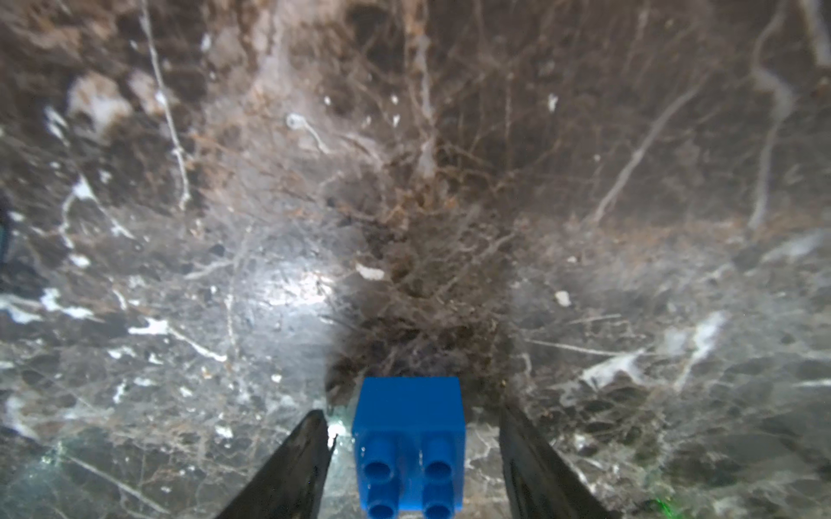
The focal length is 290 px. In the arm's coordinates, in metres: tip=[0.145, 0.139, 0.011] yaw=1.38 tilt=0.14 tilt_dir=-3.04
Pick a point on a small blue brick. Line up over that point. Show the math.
Small blue brick: at (408, 426)
Where the gripper would land: (415, 424)
Offset right in the image ≈ -0.002 m
Offset up in the image ≈ 0.010 m
Image right, in the arm's axes = (cos(yaw), sin(yaw)) = (cos(1.38), sin(1.38)) = (0.190, 0.982)
Image up, in the arm's axes = (-sin(yaw), cos(yaw)) = (-0.982, 0.190)
Move = offset right × image right + offset up × image up = -0.002 × (0.190, 0.982) + 0.010 × (-0.982, 0.190) = (-0.010, 0.000) m
Goal = tip + move = (0.145, 0.139) + (-0.010, 0.000) = (0.135, 0.139) m
Distance to move = √((-0.010)² + 0.000²) = 0.010 m
Lined up before the move (within 0.02 m)? 0.010 < 0.02, so yes
